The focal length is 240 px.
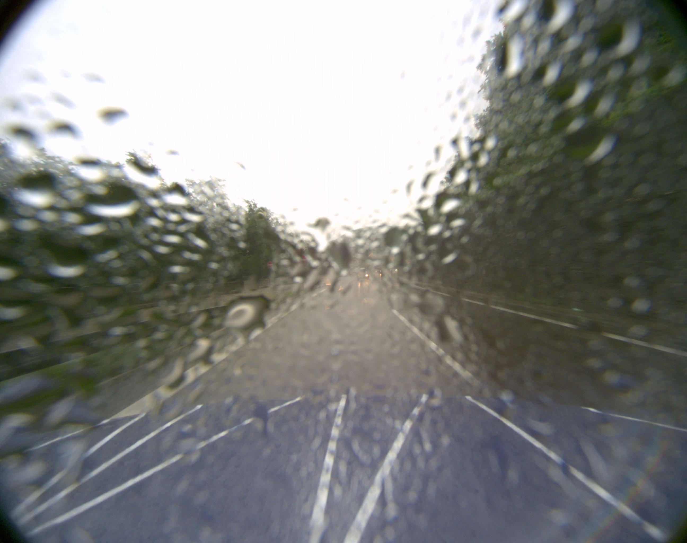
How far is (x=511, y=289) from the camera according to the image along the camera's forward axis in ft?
35.6

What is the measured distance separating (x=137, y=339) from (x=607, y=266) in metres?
11.7

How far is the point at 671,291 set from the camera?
544cm

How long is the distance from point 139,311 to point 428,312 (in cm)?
1370

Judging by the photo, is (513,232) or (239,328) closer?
(239,328)

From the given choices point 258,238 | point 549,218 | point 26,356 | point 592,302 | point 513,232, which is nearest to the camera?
point 26,356

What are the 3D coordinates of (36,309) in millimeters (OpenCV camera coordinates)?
(-11201, 1277, 8767)

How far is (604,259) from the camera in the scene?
278 inches

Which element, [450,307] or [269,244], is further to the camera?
[269,244]

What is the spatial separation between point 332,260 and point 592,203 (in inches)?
2314

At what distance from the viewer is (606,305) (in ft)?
22.1

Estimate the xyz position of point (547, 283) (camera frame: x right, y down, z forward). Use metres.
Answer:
(7.50, 0.36, 8.94)

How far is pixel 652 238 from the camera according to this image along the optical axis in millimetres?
6081

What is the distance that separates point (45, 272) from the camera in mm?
13496

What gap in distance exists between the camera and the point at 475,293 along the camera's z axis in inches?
543

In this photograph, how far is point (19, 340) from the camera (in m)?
7.11

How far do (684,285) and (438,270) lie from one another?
53.7ft

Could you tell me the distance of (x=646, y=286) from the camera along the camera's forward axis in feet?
19.4

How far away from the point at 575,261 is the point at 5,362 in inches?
598

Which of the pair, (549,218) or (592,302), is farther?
(549,218)

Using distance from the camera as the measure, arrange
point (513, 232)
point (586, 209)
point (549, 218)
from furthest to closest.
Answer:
point (513, 232), point (549, 218), point (586, 209)

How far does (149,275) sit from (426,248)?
94.1ft

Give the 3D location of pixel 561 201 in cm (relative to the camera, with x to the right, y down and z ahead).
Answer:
(830, -278, 925)
